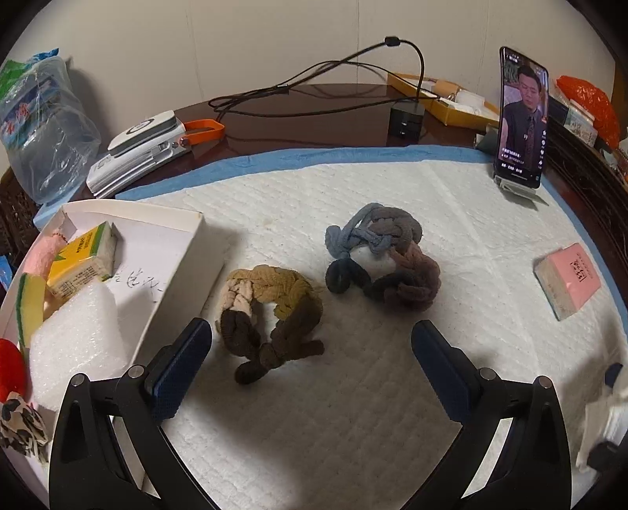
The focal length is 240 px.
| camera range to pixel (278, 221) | 174mm |
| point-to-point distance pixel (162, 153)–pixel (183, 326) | 240mm |
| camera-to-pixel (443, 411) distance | 89mm |
